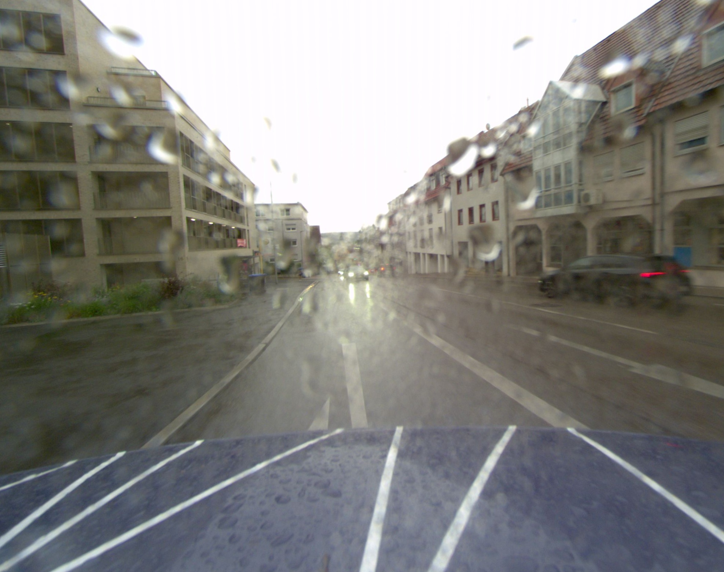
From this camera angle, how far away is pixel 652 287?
715cm

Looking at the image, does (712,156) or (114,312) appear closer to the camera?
(712,156)

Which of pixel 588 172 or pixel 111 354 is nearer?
pixel 111 354

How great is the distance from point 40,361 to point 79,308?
20.2 ft

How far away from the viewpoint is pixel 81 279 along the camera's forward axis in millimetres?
23082

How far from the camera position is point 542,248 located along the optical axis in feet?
70.9

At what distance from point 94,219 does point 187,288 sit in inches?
533

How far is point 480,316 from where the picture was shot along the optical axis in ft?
28.4

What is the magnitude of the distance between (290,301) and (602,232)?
16572 millimetres

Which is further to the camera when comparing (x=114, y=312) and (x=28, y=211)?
(x=28, y=211)

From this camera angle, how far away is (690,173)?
33.7ft

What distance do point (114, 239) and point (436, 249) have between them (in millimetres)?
26838

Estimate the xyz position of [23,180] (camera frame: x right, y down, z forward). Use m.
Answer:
(-19.99, -6.42, 22.13)

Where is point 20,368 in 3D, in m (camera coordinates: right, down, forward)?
(-6.29, 1.49, 7.22)

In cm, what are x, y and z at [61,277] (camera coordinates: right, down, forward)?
(-1818, -65, 2295)

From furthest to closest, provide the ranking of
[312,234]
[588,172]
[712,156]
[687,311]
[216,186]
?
[312,234] > [216,186] > [588,172] > [712,156] > [687,311]

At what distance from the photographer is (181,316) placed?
13.1 meters

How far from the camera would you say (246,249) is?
139 feet

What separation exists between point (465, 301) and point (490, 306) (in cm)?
160

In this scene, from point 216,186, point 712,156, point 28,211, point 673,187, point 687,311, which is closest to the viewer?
point 687,311

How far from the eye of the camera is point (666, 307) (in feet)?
22.8

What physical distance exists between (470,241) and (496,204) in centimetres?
481

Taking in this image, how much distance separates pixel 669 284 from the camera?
6867 mm
